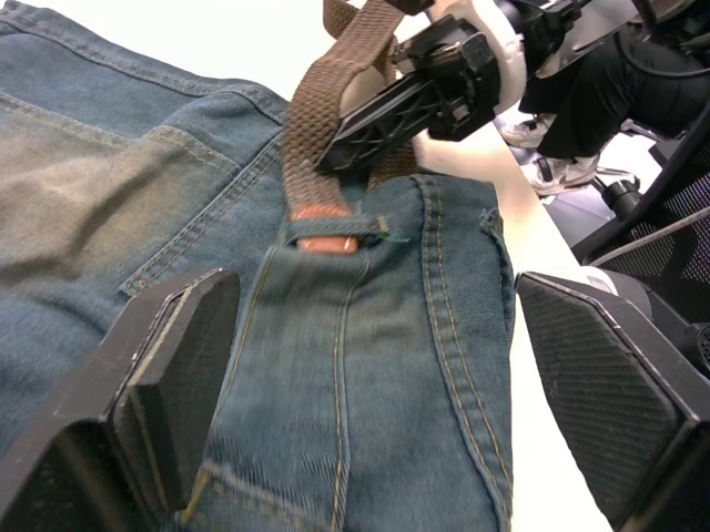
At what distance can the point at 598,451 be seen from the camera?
7.1 centimetres

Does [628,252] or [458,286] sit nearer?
[458,286]

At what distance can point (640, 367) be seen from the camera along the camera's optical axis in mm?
63

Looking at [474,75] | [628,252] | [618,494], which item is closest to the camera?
[618,494]

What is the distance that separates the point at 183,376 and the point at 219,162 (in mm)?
184

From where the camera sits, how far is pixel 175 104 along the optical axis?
0.829 feet

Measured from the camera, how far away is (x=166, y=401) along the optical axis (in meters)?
0.060

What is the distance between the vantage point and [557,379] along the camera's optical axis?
0.086 m

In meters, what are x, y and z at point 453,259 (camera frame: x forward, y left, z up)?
(0.219, -0.049, 0.003)

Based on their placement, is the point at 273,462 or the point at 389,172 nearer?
the point at 273,462

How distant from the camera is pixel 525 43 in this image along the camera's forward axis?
21.0 cm

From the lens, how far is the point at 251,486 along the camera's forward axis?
0.138 m

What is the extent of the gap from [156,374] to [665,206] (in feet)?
2.154

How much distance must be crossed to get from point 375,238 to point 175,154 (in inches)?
4.42

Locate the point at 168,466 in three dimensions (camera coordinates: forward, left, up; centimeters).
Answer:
(6.4, 2.7, -2.9)

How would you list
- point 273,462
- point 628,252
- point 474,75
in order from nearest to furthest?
point 273,462 → point 474,75 → point 628,252

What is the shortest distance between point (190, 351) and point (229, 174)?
175mm

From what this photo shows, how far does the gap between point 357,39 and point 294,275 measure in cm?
13.0

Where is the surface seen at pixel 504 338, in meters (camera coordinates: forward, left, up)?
(0.198, -0.068, -0.033)

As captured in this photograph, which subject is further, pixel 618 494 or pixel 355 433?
pixel 355 433

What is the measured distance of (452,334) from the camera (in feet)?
0.640

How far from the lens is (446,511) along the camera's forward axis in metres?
0.146

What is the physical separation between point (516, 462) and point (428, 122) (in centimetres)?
15.9
